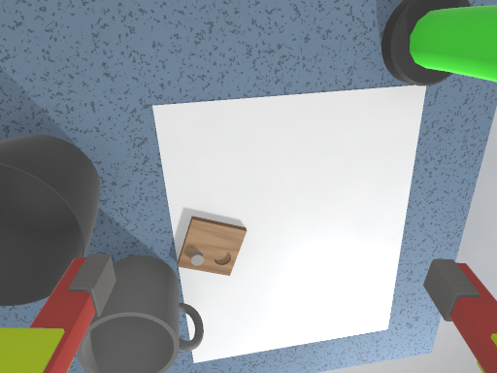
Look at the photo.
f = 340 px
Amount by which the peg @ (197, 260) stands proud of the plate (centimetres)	0.7 centimetres
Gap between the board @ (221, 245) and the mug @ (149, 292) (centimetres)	0.9 centimetres
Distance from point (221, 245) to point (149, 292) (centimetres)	9.8 centimetres
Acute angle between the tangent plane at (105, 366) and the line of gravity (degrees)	0°
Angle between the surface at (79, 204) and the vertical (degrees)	2°
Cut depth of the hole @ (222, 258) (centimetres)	0.4 centimetres
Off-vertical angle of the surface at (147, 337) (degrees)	2°
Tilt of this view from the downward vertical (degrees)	25°
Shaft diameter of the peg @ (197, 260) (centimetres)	1.5 centimetres
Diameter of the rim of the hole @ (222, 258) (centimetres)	2.1 centimetres
